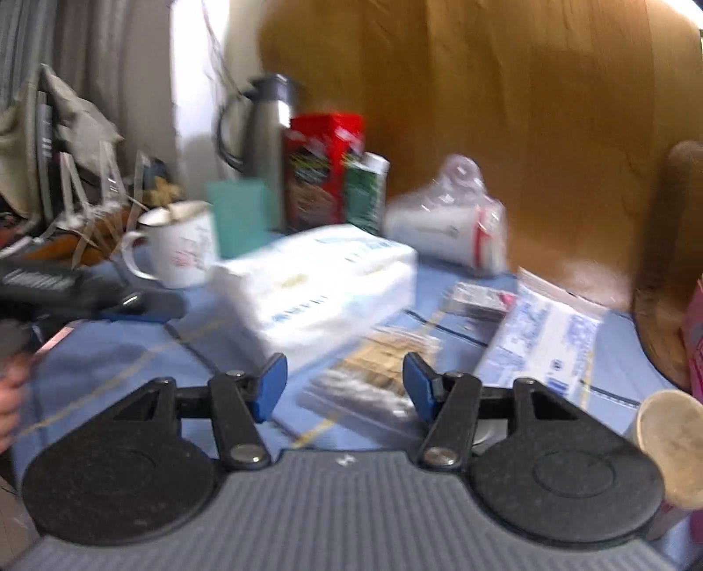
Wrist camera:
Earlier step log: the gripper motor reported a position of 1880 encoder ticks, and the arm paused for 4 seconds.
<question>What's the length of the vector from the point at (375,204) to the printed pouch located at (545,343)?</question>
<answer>11.2 inches.</answer>
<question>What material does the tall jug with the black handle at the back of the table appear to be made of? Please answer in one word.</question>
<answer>Metal</answer>
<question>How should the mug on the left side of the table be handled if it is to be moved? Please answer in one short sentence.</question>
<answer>It should be grasped securely by its handle and kept upright in case it contains anything.</answer>
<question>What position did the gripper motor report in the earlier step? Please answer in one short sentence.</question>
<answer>The gripper motor reported a position of 1880 encoder ticks.</answer>
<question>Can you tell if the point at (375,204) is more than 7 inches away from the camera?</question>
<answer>Yep.</answer>
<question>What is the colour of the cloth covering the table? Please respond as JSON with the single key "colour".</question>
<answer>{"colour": "blue"}</answer>
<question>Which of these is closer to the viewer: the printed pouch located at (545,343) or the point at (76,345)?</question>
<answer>The printed pouch located at (545,343).</answer>
